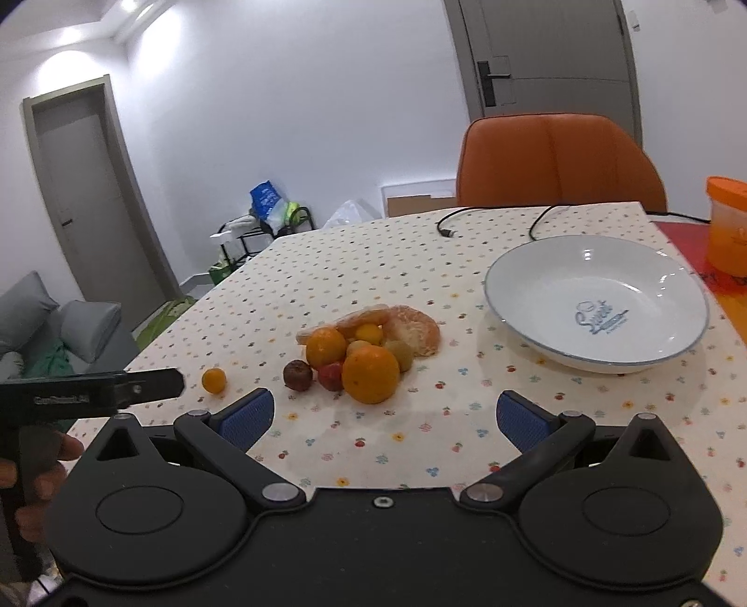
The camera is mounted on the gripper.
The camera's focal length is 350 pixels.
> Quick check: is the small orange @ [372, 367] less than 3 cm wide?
no
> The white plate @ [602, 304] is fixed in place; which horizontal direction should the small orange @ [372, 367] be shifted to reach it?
right
